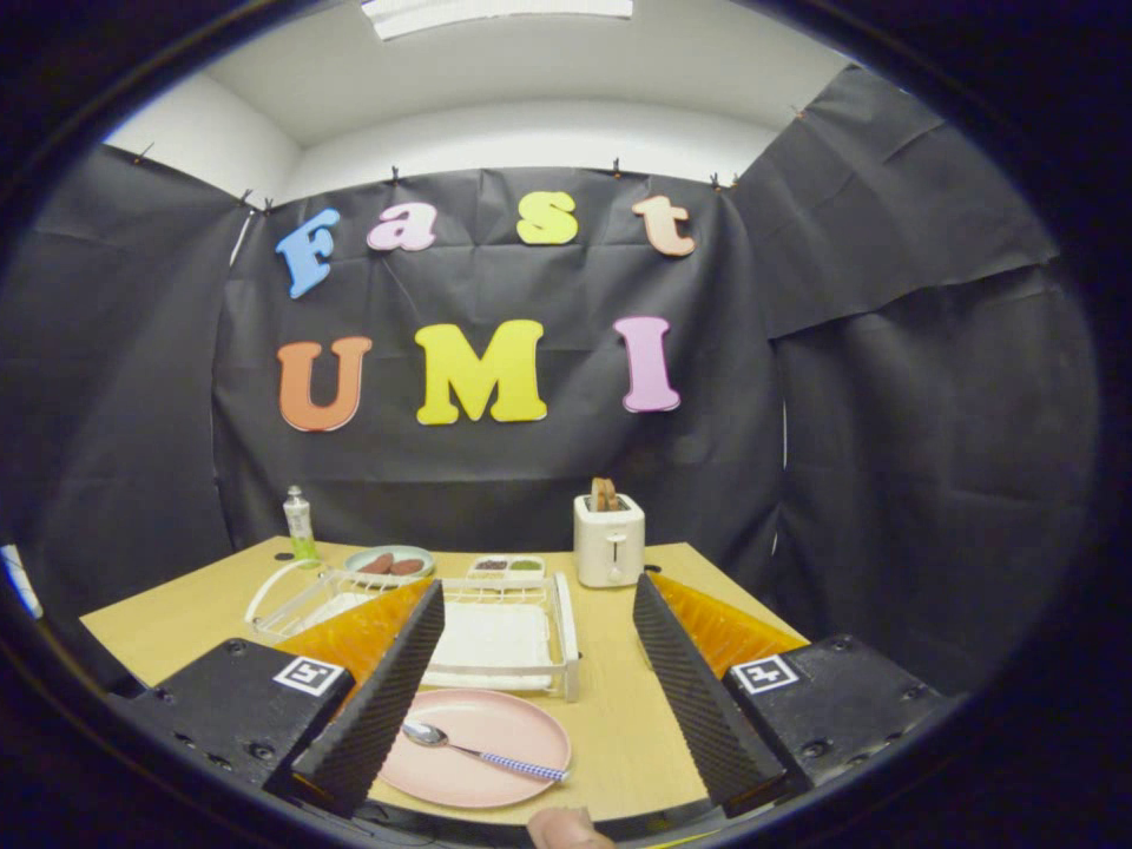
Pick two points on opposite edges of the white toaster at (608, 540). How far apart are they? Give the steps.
Actual size: about 13.1 cm
Edges: (574, 541), (644, 539)
Apparent size = sqrt((644 - 574)^2 + (541 - 539)^2) = 70 px
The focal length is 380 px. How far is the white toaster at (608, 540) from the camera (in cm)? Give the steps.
Depth = focal length * actual size / apparent size = 380 * 13.1 / 70 = 71.1 cm
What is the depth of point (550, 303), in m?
0.99
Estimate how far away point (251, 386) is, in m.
0.91
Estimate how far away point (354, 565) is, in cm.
72.5
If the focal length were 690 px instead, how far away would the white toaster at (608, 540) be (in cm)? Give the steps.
Depth = focal length * actual size / apparent size = 690 * 13.1 / 70 = 129.1 cm
